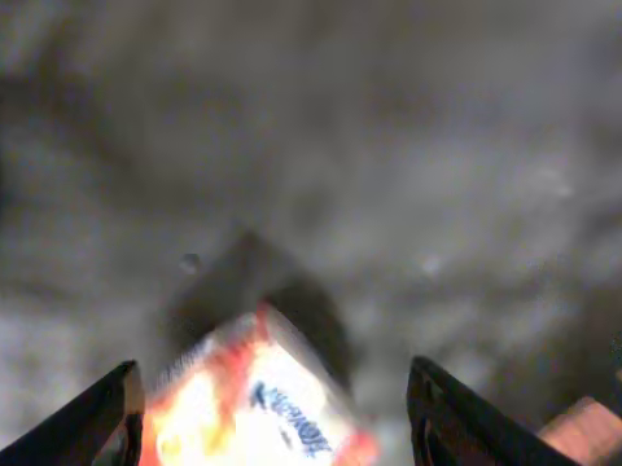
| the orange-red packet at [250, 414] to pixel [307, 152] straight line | 0.08 metres |
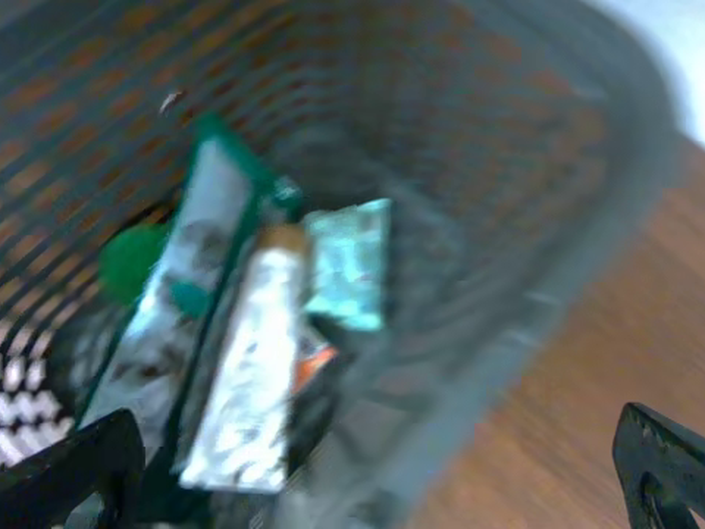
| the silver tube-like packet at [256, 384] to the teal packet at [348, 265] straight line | 0.13 metres |
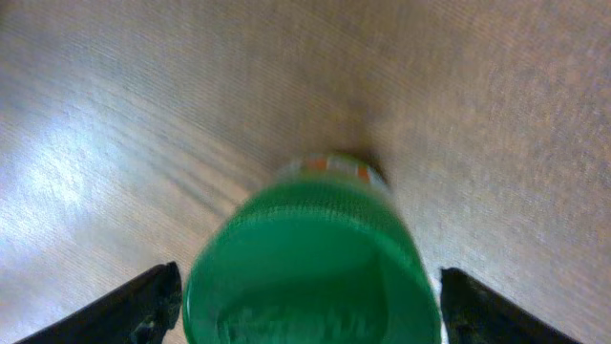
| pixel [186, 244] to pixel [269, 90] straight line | 0.10 metres |
